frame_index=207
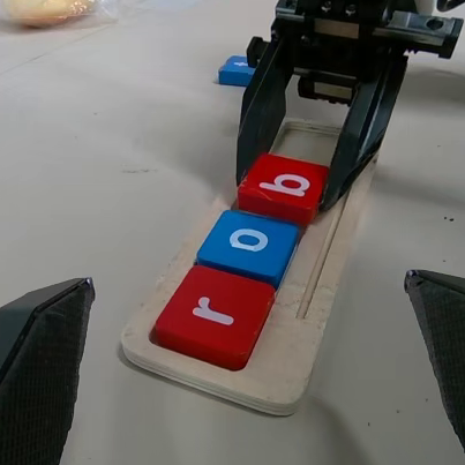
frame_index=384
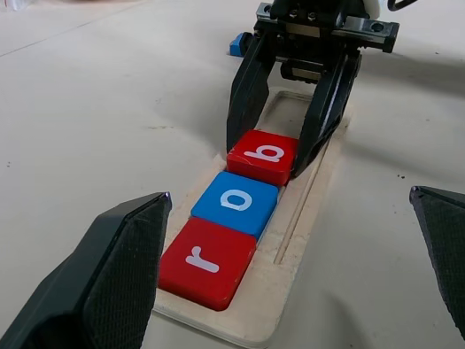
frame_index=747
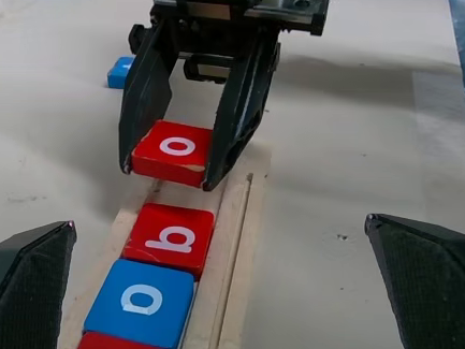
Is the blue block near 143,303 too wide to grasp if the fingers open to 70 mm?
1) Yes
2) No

2

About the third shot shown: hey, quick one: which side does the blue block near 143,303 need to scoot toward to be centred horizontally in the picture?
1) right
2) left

1

